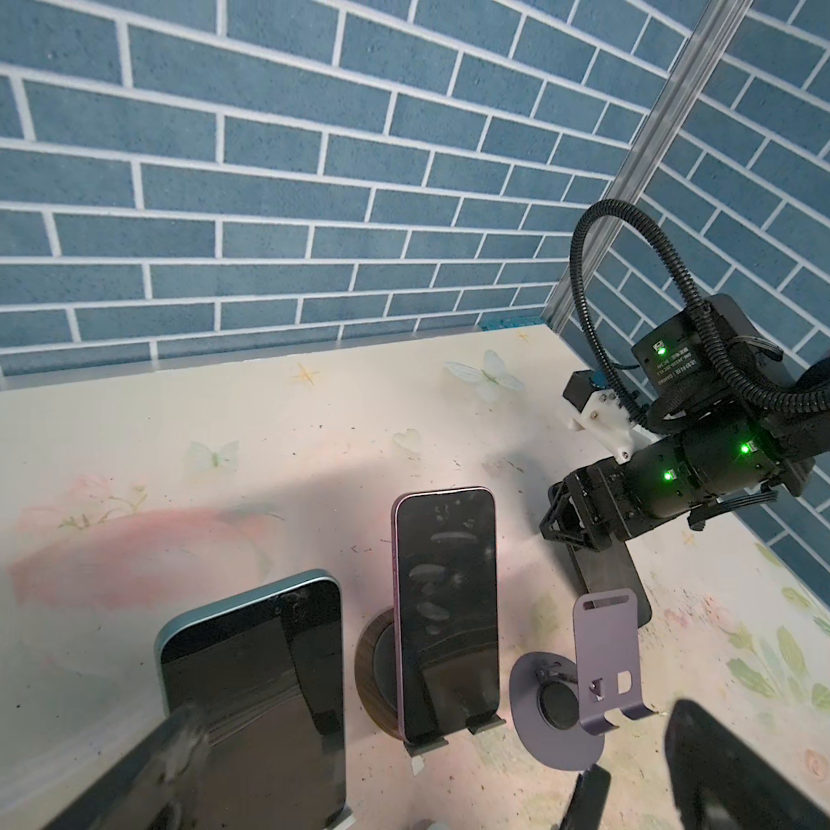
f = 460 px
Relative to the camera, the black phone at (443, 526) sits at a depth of 11 in.
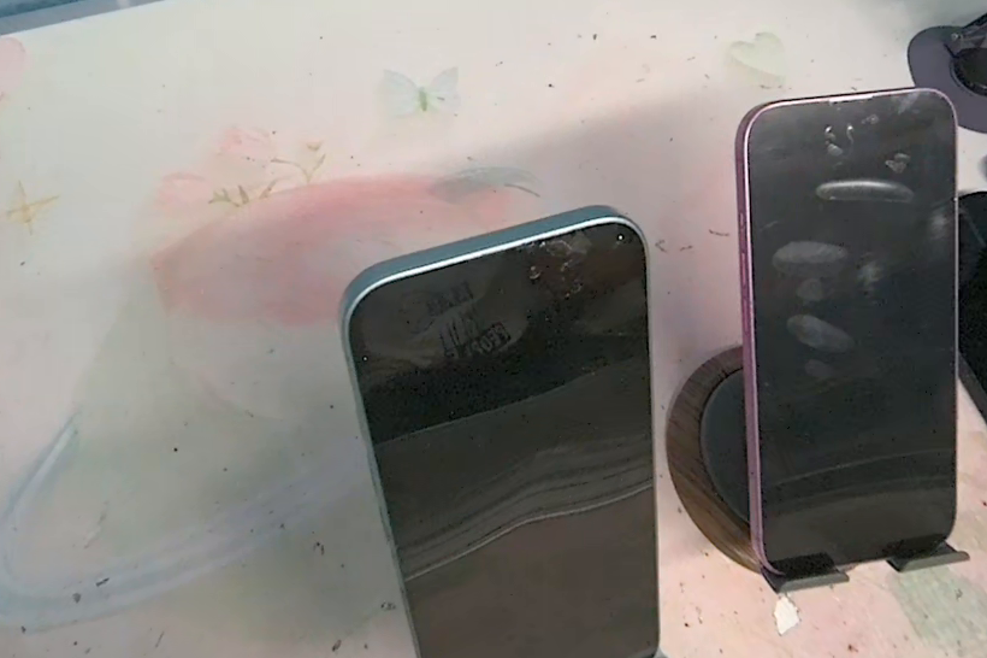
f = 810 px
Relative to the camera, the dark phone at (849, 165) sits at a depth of 10 in.
